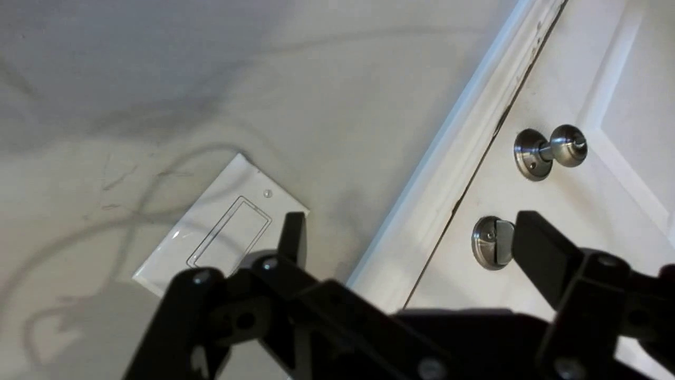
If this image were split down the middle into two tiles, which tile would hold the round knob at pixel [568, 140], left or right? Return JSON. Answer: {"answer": "right"}
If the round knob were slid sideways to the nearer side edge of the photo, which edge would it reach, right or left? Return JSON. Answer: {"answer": "right"}
